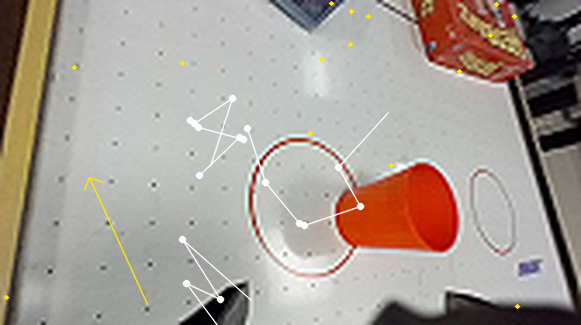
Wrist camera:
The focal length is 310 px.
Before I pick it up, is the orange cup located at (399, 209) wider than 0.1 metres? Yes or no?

no

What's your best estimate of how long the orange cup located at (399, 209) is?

0.10 metres

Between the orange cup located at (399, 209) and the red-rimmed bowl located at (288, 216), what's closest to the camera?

the orange cup

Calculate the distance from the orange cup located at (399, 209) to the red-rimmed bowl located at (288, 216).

0.09 metres

